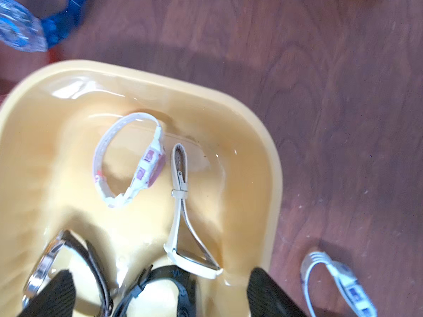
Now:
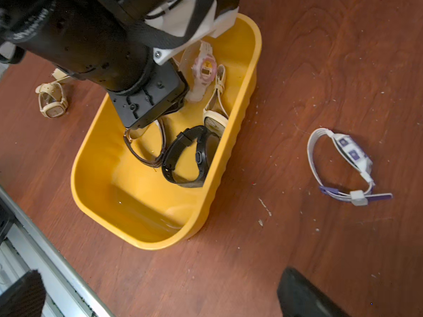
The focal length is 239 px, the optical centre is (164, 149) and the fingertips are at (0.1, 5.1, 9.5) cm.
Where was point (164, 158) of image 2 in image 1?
out of view
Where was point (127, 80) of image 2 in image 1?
out of view
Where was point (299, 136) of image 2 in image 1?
[286, 250]
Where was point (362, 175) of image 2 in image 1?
out of view
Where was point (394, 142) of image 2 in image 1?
[375, 254]
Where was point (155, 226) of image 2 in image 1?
out of view
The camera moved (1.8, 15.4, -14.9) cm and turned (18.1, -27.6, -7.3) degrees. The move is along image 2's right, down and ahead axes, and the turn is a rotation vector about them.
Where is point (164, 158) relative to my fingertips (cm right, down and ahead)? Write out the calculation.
Same point in image 1: out of view, so can't triangulate
Depth by eye ≈ 28.1 cm
Right of the camera = (x - centre x) · depth / focal length = (164 - 164) · 28.1 / 239 = 0.0 cm
Down from the camera = (y - centre y) · depth / focal length = (158 - 149) · 28.1 / 239 = 1.1 cm
From the fingertips = (right, down, depth) - fingertips = (0.0, 1.1, 28.1) - (0.1, 5.1, 9.5) = (-0.1, -4.0, 18.6) cm
Would closing now pinch that exact spot? no
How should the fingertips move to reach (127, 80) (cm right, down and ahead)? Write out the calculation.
Same point in image 1: out of view, so can't triangulate
Depth by eye ≈ 20.6 cm
Right of the camera ≈ -3.2 cm
Down from the camera ≈ -5.5 cm
From the fingertips = (right, down, depth) - fingertips = (-3.2, -5.5, 20.6) - (0.1, 5.1, 9.5) = (-3.3, -10.6, 11.1) cm
Would closing now pinch that exact spot? no
